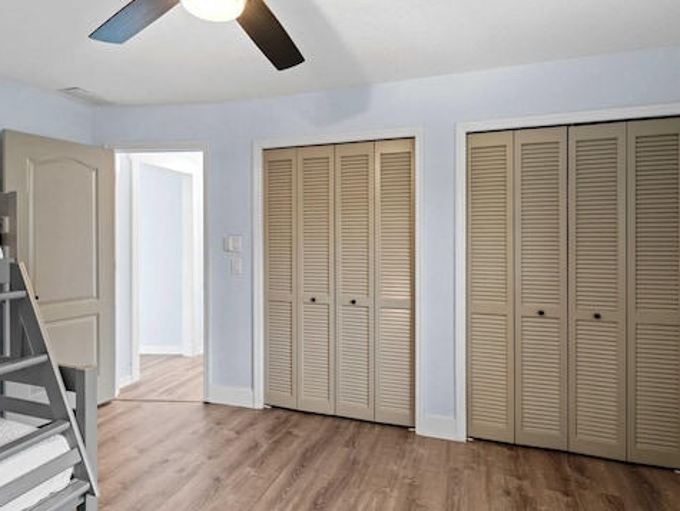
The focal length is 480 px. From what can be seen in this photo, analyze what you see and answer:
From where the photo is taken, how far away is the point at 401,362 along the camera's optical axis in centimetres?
338

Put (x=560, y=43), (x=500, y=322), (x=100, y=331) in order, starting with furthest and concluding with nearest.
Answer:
(x=100, y=331), (x=500, y=322), (x=560, y=43)

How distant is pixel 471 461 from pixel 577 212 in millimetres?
1604

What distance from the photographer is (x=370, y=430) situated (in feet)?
11.0

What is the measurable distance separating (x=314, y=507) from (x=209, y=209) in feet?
7.46

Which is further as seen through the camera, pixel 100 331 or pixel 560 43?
pixel 100 331

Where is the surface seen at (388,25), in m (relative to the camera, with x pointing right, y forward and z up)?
(0.24, 2.36, 1.15)

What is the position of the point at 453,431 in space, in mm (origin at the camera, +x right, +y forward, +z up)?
(733, 3203, -1142)

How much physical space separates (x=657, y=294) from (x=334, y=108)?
2324mm

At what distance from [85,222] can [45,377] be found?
76.6 inches

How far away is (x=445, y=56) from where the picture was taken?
9.18ft

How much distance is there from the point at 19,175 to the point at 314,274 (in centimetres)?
209

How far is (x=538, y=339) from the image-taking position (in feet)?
9.93

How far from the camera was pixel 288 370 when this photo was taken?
12.0 feet

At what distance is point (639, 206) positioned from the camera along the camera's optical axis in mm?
2784

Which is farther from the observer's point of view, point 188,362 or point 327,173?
point 188,362

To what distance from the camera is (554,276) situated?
117 inches

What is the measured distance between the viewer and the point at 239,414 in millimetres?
3598

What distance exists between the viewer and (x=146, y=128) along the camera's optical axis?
12.5ft

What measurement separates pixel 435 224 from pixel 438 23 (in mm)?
1262

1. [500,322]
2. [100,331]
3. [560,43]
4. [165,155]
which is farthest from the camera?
[165,155]

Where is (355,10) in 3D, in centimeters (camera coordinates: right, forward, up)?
(7, 221, 115)

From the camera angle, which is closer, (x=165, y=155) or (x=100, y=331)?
(x=100, y=331)
